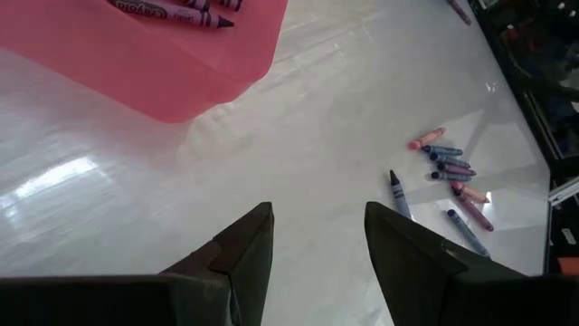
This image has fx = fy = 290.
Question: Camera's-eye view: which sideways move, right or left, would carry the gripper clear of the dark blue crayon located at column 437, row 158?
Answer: Left.

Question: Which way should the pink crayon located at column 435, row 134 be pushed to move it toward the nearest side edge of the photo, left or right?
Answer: Right.

